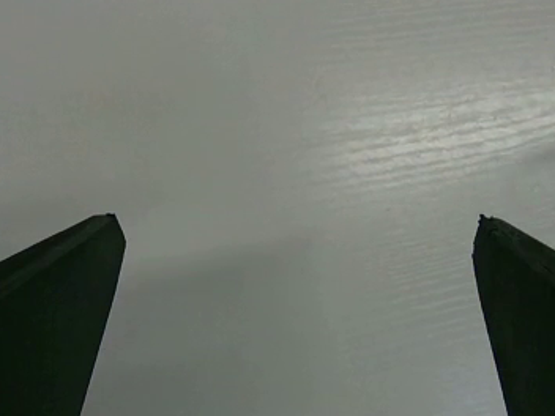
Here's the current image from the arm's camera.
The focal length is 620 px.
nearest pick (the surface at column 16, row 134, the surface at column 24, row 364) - The surface at column 24, row 364.
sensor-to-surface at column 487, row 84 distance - 27.9 cm.
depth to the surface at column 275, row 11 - 27.2 cm.
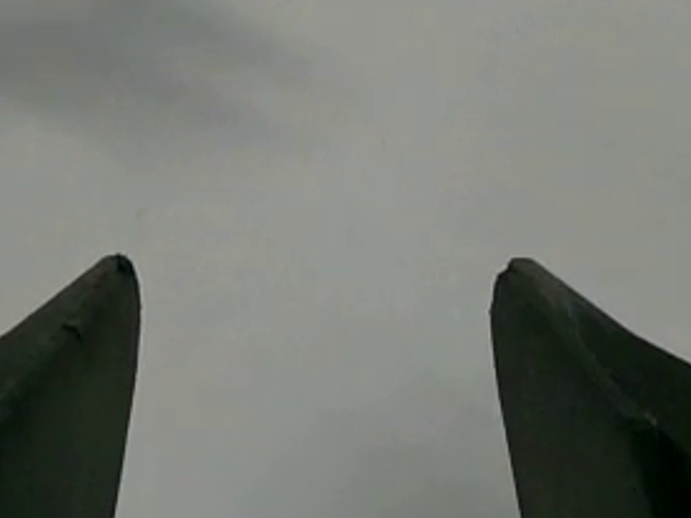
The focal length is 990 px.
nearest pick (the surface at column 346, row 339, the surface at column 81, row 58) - The surface at column 346, row 339.
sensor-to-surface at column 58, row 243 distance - 50.9 cm.
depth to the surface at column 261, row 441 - 42.4 cm.
